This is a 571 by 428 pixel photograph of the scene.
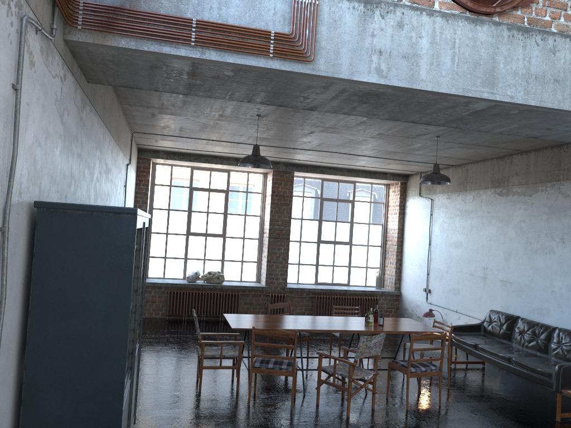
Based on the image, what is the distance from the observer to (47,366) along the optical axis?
2.82 m

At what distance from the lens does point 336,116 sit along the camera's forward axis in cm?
708

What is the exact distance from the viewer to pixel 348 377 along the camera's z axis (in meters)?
6.10

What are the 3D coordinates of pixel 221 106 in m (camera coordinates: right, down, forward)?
(-0.90, -1.50, 6.89)

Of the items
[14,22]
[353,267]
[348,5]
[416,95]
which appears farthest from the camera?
[353,267]

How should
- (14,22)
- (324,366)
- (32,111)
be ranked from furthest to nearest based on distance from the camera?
(324,366) → (32,111) → (14,22)

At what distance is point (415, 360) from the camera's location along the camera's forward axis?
6495mm

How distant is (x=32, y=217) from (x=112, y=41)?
1351 mm

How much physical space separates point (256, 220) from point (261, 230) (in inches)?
11.2

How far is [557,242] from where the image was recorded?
7.86 metres

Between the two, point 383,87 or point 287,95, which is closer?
point 383,87

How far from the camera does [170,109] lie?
287 inches

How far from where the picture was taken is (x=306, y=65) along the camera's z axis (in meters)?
3.76

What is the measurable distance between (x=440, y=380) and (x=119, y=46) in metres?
5.72

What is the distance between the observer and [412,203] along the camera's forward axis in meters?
12.6

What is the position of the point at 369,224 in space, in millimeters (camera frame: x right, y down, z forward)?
(2309, 299, 13607)

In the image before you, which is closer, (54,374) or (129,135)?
(54,374)

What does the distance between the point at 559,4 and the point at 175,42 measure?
3419mm

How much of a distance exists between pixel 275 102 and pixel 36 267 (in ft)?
8.71

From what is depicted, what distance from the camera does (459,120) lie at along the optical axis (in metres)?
4.90

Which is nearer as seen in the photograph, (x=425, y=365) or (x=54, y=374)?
(x=54, y=374)

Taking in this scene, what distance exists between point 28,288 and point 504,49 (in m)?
4.04

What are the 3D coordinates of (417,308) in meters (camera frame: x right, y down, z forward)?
(3.21, 2.29, 11.98)
